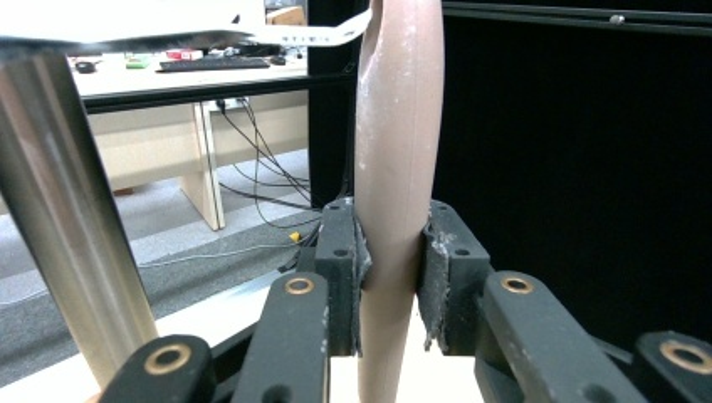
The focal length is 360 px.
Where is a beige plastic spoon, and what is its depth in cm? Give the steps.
Position in the image: (395, 151)
Edge pixels: (355, 198), (429, 203)
Apparent span = √((429 − 355)² + (203 − 198)²) = 74 px
True span ≈ 1.8 cm
Distance from the camera = focal length × true span / apparent span = 360 × 1.8 / 74 = 8.8 cm
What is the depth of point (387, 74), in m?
0.075
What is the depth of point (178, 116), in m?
1.631
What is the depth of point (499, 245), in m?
1.226
